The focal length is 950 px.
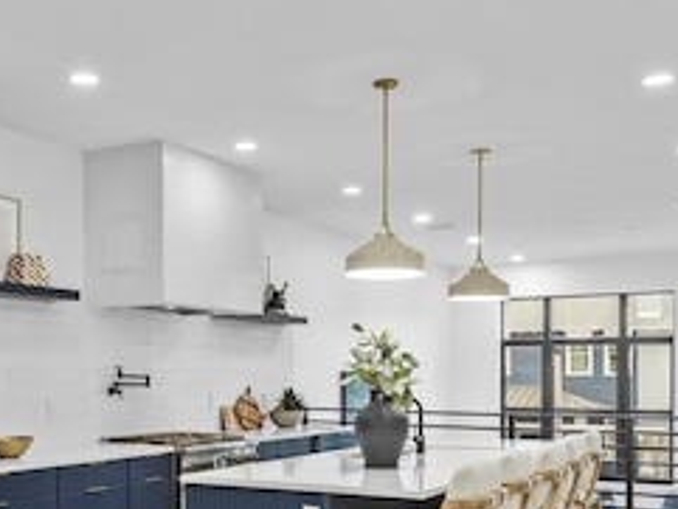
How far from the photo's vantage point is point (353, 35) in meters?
4.21

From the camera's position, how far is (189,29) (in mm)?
4097

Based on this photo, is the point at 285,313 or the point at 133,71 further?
the point at 285,313

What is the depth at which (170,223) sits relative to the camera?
587cm

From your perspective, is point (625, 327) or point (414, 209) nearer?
point (414, 209)

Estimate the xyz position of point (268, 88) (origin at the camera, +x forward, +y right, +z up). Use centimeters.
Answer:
(491, -37, 82)

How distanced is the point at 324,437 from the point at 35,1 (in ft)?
15.1

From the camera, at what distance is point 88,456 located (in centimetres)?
514

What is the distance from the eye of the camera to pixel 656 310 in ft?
36.2

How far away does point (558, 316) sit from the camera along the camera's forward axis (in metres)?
11.6

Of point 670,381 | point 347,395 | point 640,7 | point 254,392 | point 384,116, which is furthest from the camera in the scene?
point 670,381

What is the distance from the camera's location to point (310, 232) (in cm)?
872

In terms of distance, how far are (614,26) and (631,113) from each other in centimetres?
138

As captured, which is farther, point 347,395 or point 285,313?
point 347,395

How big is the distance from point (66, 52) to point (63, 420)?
7.83 feet

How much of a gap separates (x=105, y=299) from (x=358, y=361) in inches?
79.1

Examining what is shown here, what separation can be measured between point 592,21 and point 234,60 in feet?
5.05

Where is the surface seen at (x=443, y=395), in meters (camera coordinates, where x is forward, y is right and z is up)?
(11.44, 1.23, -1.71)

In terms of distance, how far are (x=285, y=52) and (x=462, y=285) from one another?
2.49 metres

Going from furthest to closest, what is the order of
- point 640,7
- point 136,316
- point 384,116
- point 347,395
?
point 347,395
point 136,316
point 384,116
point 640,7

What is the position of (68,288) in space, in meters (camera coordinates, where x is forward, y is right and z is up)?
(5.83, -1.70, -0.21)

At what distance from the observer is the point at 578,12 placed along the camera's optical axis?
4.04 meters

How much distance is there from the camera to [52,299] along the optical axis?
5.45 metres
